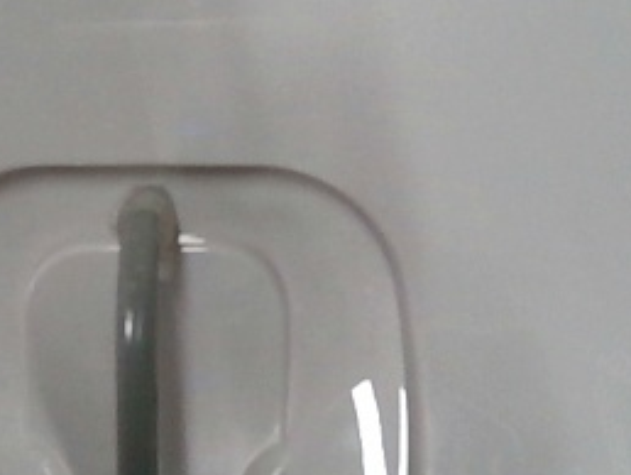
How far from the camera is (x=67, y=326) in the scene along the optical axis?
16.4 cm

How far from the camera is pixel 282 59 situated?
15.7 cm

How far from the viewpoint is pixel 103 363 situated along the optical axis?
0.541 feet

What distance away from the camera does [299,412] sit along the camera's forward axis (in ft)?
0.56

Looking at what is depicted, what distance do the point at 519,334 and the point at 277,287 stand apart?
0.04 metres

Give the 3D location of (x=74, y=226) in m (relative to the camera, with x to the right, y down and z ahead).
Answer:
(-0.042, -0.002, 0.162)

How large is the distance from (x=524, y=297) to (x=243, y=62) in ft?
0.20

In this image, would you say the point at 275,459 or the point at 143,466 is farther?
the point at 275,459

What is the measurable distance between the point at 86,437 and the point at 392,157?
0.239 feet

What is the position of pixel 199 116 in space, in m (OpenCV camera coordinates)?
(-0.020, -0.020, 0.159)

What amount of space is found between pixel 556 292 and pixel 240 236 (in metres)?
0.05

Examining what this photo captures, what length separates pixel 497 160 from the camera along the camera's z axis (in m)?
0.16

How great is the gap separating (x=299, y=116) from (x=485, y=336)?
50mm

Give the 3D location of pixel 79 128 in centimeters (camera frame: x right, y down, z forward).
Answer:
(-4.0, -1.9, 15.8)

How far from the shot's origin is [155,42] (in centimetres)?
15.6

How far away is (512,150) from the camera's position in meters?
0.16

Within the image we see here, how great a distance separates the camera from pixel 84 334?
0.538 ft

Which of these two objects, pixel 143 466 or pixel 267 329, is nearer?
pixel 143 466

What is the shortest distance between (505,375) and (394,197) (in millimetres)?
37

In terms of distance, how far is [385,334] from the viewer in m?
0.17
